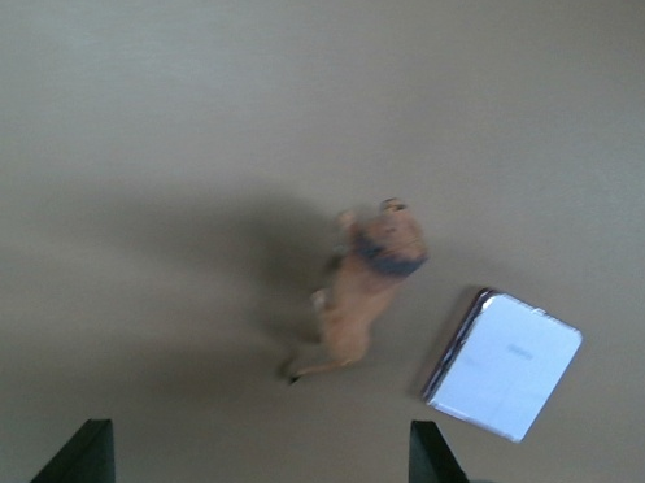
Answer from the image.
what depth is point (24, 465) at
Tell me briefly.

29.6 centimetres, roughly.

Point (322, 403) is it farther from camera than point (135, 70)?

Yes.

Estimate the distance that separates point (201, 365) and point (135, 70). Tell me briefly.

17.5 centimetres or so.

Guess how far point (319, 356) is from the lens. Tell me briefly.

32.0 centimetres, roughly.

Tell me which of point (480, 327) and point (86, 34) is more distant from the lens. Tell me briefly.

The more distant is point (480, 327).

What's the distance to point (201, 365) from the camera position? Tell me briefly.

Depth: 30.5 centimetres.

